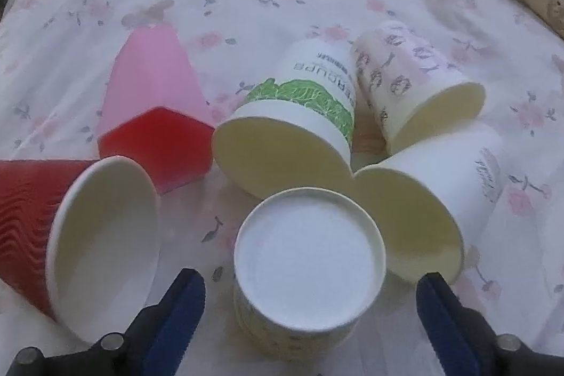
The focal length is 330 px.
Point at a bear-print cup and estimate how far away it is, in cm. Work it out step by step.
Position in the image: (307, 268)
Edge pixels: (234, 274), (386, 272)
Apparent size = √((386 − 234)² + (274 − 272)²) = 152 px
Actual size ≈ 5.3 cm
Depth = focal length × actual size / apparent size = 330 × 5.3 / 152 = 11.5 cm
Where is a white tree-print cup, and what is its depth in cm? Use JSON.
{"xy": [430, 204], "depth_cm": 12.6}
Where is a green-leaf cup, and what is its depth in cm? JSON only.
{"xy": [291, 129], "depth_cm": 13.6}
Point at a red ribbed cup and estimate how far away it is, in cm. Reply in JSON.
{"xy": [40, 241], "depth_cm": 8.7}
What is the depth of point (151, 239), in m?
0.164
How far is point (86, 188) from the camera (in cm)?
10.3
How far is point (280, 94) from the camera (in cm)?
14.6
